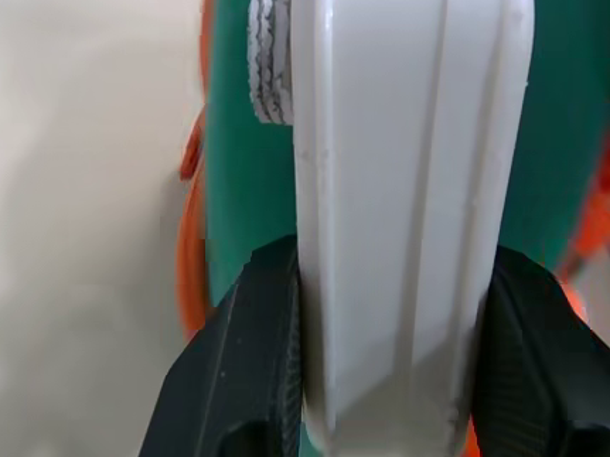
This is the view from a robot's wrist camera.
Guess how far point (358, 303) is from the lens. Measure in centimetres. Round it. -> 7
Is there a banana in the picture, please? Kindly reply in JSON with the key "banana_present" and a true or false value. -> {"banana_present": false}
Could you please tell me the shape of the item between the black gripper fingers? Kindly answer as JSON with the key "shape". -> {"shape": "long rectangular block"}
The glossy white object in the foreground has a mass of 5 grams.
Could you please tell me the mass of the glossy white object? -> 5 grams
depth from camera for point (406, 317)
Measure in centimetres. Round it. -> 7
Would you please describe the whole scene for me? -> A glossy white, elongated object is in the foreground between two black gripper fingers. Behind it is a dark green surface, with blurry orange items around it and a pale surface on the left.
